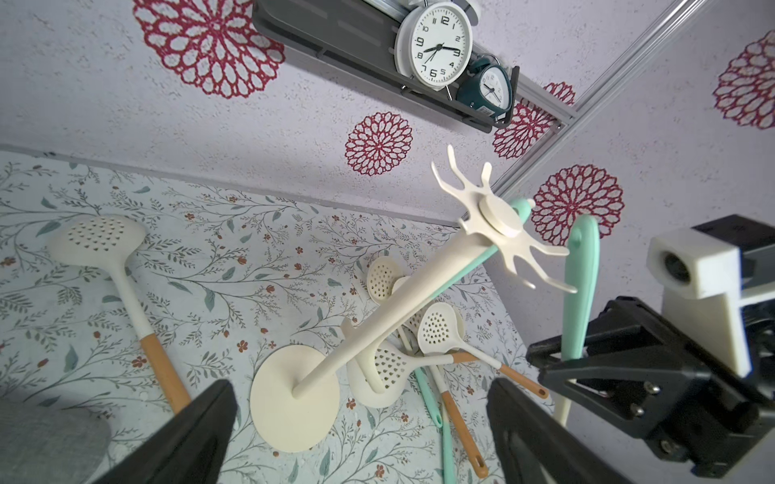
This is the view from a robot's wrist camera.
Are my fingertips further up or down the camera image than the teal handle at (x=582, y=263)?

Down

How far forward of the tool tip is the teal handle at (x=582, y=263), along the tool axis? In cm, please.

About 7.7 centimetres

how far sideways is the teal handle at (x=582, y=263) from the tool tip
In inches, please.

Right: 5.1 inches

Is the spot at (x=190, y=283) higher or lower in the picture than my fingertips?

Higher

